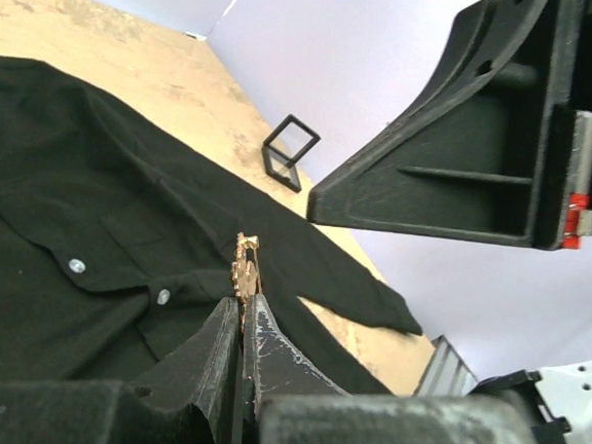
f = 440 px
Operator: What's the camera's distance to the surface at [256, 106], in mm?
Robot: 853 millimeters
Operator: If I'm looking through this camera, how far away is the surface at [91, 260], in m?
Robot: 0.34 meters
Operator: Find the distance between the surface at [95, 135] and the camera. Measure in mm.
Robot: 390 millimeters
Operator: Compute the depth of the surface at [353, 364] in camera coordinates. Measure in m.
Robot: 0.51 meters
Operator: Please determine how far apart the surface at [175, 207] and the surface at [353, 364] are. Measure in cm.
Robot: 27 centimeters
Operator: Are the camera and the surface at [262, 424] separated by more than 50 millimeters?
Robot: no
